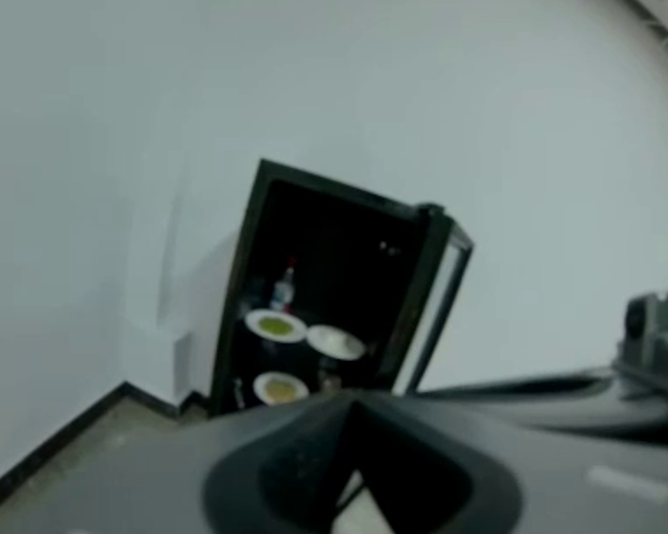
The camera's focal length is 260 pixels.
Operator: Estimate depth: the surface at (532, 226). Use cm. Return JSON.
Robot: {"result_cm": 80.8}
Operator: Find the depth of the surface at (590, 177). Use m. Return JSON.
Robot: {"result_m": 0.753}
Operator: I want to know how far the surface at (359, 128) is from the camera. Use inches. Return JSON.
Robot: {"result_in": 32.0}
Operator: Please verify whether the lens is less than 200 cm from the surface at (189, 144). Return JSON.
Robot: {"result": true}
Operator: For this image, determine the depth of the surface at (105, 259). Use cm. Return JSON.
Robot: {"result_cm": 75.2}
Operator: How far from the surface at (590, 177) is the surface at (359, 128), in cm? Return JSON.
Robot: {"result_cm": 94.6}
